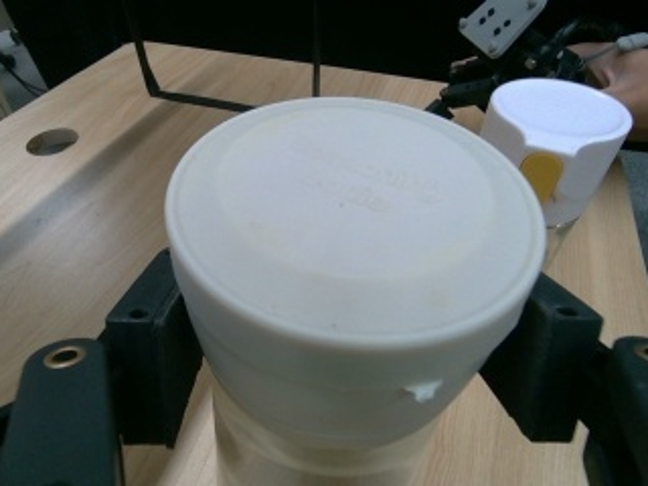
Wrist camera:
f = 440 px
Question: Checking: how far is the point at column 410, row 146 from my camera right now, in m?
Answer: Approximately 0.082 m

Question: Distance of the cream lid seen at column 353, row 233 relative to the point at column 432, row 351, in m?
Answer: Approximately 0.020 m

Question: The cream lid seen at column 353, row 233 is it farther from camera than the point at column 634, row 290?
Answer: No

Question: depth from camera for the point at column 239, row 219
Give it in m.
Answer: Approximately 0.066 m

Question: So how far away from us is the point at column 156, row 154 in this picture, in m?
Answer: Approximately 0.403 m

Question: How far off is the point at column 432, row 351 from whoever took this picture, in m?
Answer: Approximately 0.057 m

Question: Please estimate how far the point at column 379, row 118 lies from the point at column 207, row 300. Give it in m.
Answer: Approximately 0.051 m

Question: How much distance lies between the point at column 634, row 290 and the point at column 410, row 146, point to point, in m?
Answer: Approximately 0.289 m

